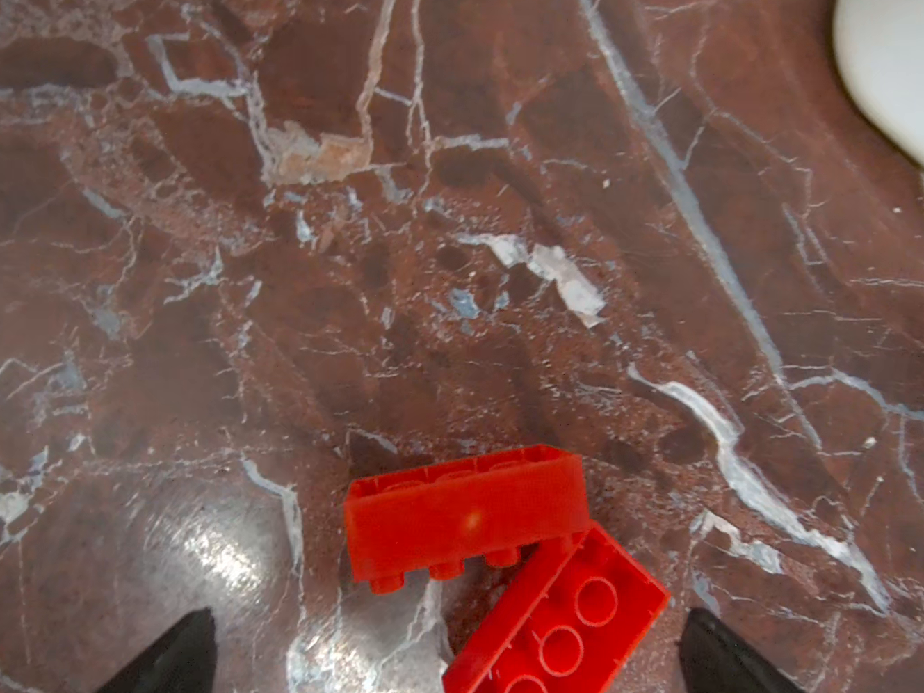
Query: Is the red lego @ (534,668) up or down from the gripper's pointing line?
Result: Down.
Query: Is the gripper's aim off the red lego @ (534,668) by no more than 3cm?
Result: No.
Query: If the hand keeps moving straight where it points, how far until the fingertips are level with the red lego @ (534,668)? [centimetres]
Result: Approximately 2.3cm.
